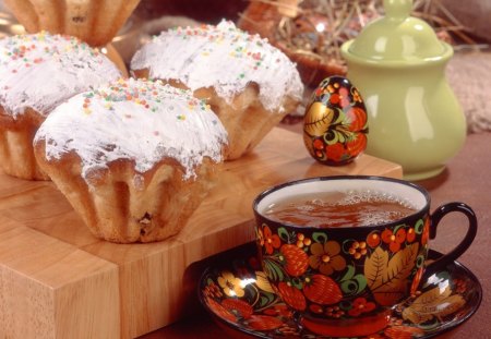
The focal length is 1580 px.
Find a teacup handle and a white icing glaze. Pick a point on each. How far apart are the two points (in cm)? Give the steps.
Teacup handle: pixel (463, 242), depth ≈ 87.9 cm
White icing glaze: pixel (134, 126), depth ≈ 89.4 cm
Offset in the image plane ≈ 19.5 cm
Depth offset = 89.4 - 87.9 = 1.5 cm
Distance = √(offset in the image plane² + depth offset²) = √(19.5² + 1.5²) = 19.6 cm
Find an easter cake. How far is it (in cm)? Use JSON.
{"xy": [132, 157], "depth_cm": 88.6}
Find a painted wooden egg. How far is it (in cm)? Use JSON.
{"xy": [335, 122], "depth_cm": 103.7}
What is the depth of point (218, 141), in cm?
92.9
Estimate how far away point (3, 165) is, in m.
1.031
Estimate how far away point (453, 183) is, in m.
1.124
